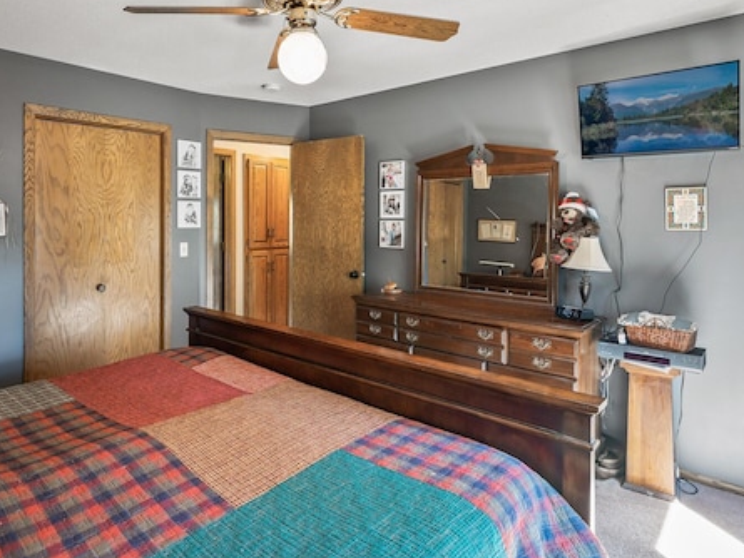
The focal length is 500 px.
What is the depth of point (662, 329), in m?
2.422
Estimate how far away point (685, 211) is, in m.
2.568
